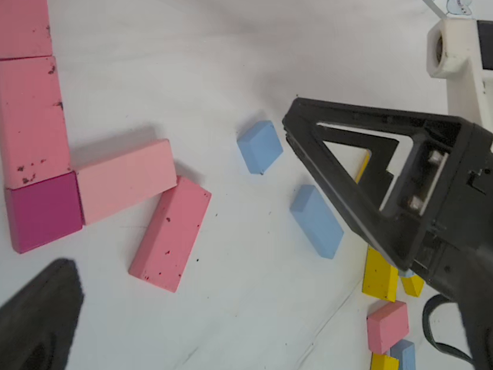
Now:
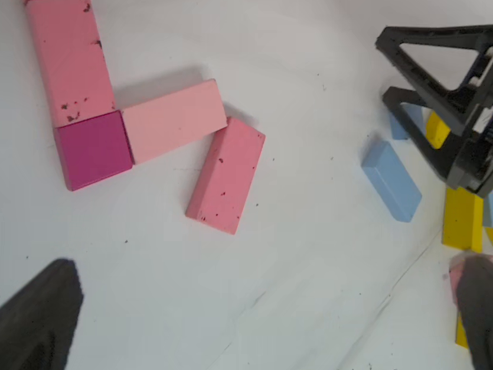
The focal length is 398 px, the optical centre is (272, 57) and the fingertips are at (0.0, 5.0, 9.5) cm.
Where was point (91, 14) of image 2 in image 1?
[56, 76]
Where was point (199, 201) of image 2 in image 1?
[144, 260]
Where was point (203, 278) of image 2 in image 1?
[141, 335]
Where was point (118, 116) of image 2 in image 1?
[73, 177]
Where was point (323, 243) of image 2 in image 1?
[256, 296]
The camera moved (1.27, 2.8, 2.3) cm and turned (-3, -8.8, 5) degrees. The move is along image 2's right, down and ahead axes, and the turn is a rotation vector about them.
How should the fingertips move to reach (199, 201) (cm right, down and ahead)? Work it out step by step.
Match in image 1: (144, 260)
Lens distortion: small, but non-square pixels can throw off triangulation
Estimated depth ≈ 23.0 cm
Right of the camera ≈ -4.2 cm
Down from the camera ≈ 7.8 cm
From the fingertips = (right, down, depth) − fingertips = (-4.2, 7.8, 23.0) − (0.0, 5.0, 9.5) = (-4.2, 2.8, 13.5) cm
Between the fingers? no
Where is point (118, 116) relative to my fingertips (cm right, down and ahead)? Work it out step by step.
Match in image 1: (73, 177)
Lens distortion: small, but non-square pixels can throw off triangulation
Estimated depth ≈ 20.8 cm
Right of the camera ≈ -8.0 cm
Down from the camera ≈ 2.9 cm
From the fingertips = (right, down, depth) − fingertips = (-8.0, 2.9, 20.8) − (0.0, 5.0, 9.5) = (-8.0, -2.1, 11.3) cm
Between the fingers? no
